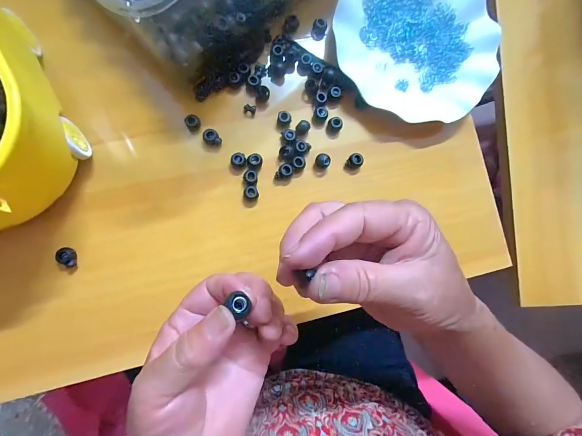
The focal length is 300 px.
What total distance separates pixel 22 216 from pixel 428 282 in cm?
30.7

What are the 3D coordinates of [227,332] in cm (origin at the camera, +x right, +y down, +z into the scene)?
(-3.3, 5.9, 15.5)

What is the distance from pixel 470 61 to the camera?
13.22 inches

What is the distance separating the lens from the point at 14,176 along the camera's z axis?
205 millimetres

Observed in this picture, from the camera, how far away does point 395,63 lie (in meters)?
0.338

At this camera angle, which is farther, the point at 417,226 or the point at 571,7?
the point at 571,7

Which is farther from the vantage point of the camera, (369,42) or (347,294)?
(369,42)

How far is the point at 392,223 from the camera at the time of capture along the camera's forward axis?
0.156 metres

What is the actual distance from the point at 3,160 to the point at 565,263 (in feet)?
1.866

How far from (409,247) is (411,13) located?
0.313m

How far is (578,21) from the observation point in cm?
38.2

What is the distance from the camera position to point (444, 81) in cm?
33.8

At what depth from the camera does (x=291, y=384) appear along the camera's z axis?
1.097ft

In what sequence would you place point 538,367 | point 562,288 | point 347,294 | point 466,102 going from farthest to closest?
point 562,288 > point 466,102 > point 538,367 > point 347,294

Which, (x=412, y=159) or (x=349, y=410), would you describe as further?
(x=412, y=159)

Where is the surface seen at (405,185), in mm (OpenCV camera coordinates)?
(132, -37, 342)

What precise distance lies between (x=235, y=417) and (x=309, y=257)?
0.419 feet

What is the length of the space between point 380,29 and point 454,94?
0.362 feet

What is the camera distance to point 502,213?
0.359m

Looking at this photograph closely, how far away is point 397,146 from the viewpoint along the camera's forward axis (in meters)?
0.332

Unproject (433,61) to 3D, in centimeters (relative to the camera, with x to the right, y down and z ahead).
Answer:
(16.2, -17.9, 33.9)

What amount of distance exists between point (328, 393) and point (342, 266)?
0.781ft

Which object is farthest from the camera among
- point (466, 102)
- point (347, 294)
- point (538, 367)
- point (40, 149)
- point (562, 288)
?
point (562, 288)
